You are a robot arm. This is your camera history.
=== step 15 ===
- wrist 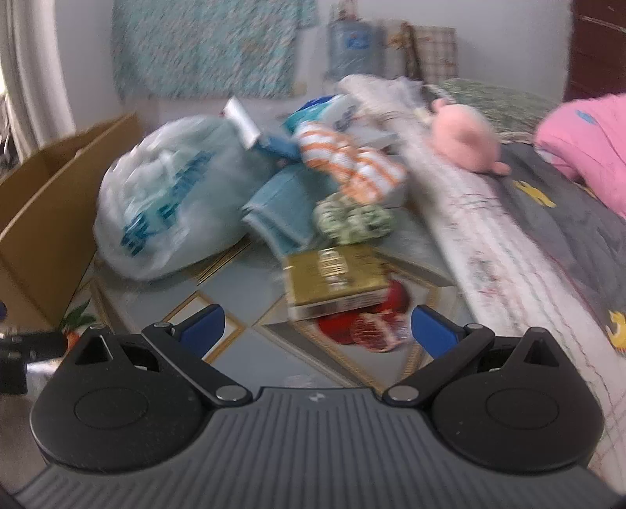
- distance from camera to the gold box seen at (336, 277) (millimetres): 230
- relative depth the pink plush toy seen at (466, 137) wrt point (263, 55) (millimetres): -1258
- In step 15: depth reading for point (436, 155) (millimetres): 336
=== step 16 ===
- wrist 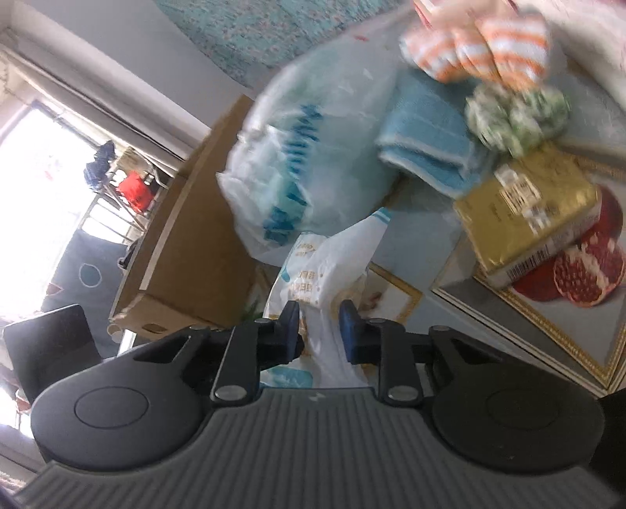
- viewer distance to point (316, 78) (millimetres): 248
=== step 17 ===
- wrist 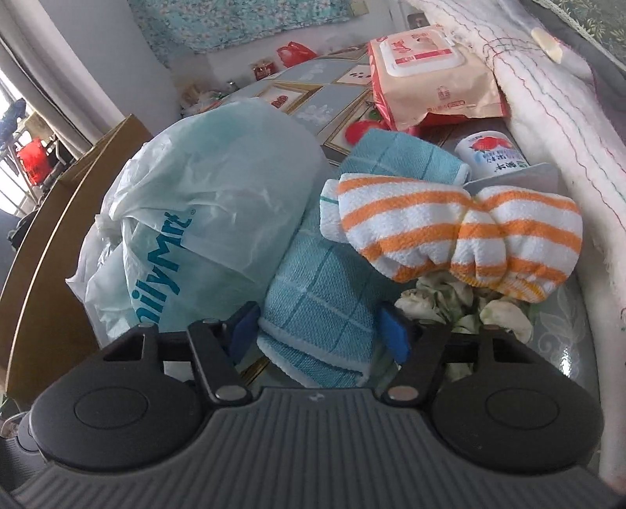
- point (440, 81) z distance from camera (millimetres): 213
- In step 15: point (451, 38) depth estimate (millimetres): 1329
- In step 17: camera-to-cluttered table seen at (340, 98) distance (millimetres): 356
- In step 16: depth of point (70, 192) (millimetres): 2058
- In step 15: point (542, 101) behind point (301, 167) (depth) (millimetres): 220
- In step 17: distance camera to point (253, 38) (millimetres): 1421
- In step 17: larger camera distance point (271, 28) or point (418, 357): point (271, 28)
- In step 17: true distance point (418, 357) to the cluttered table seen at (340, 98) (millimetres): 361
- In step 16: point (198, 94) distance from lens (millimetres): 1560
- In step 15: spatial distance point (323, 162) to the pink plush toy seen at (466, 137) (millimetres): 171
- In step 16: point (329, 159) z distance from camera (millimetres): 237
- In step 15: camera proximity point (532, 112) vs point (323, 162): point (323, 162)
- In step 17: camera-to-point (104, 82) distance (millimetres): 1031
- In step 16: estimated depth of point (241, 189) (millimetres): 254
